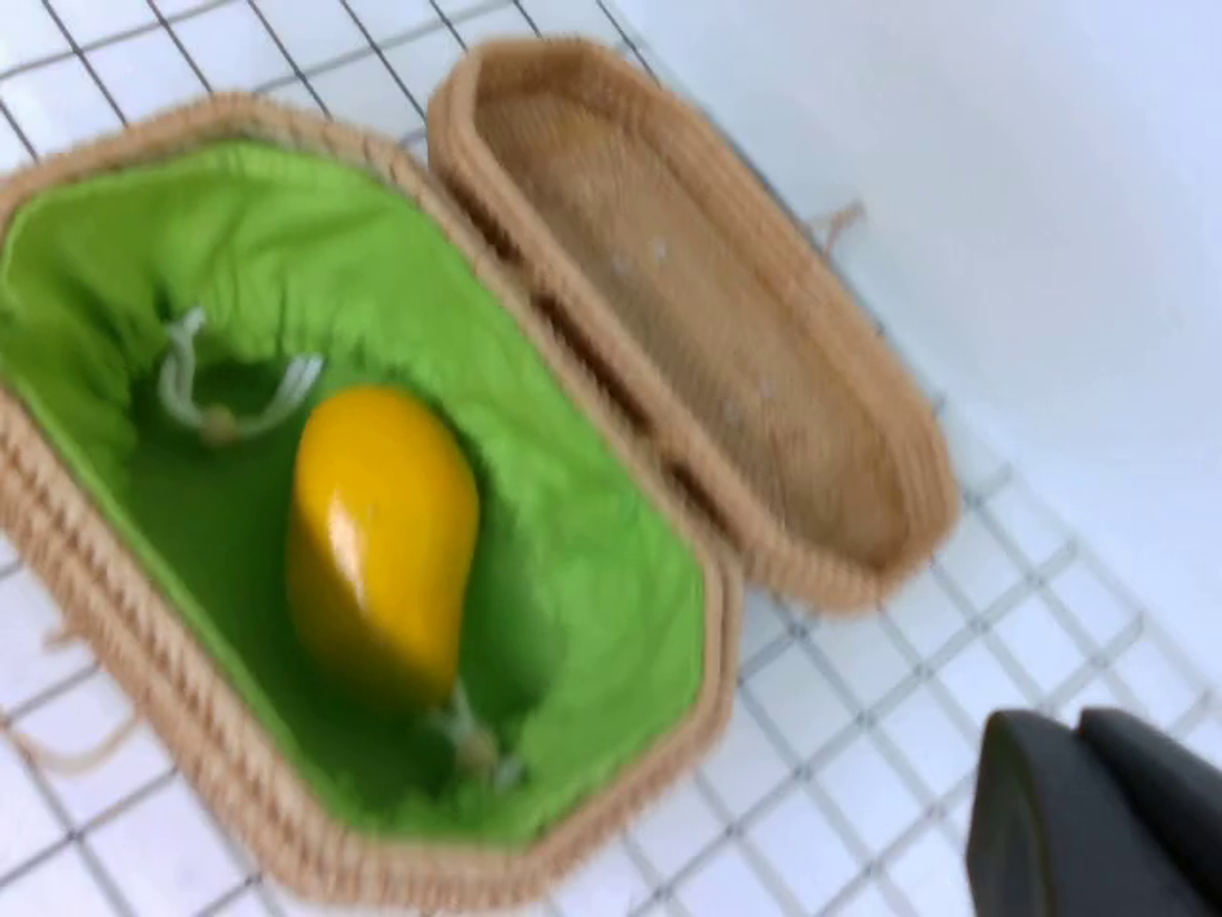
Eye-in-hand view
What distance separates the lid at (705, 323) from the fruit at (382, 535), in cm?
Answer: 24 centimeters
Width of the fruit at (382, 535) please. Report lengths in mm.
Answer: 61 millimeters
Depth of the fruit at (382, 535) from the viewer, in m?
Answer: 0.37 meters
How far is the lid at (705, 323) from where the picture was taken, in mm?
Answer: 551 millimeters
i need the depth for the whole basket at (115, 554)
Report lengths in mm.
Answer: 314 millimeters
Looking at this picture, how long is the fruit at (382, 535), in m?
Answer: 0.10 meters
